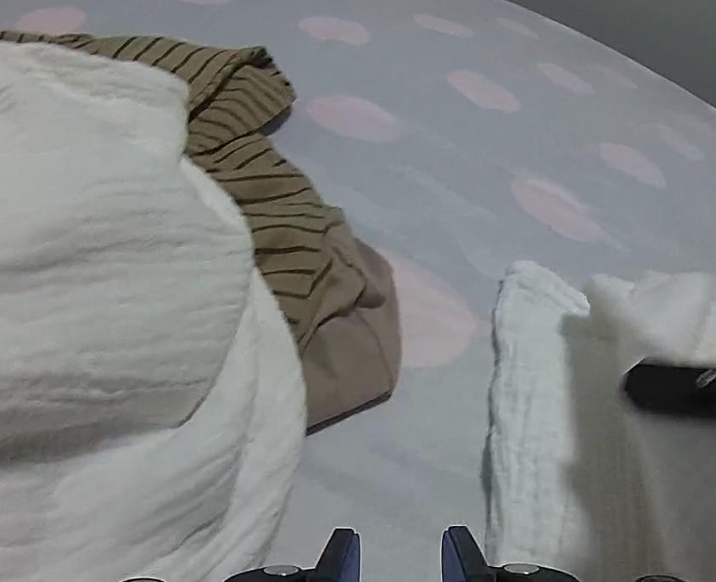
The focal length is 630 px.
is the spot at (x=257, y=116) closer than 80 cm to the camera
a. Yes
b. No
a
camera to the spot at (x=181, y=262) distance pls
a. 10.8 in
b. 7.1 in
b
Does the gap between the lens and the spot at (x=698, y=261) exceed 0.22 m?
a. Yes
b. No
a
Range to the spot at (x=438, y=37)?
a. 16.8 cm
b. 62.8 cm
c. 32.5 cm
b
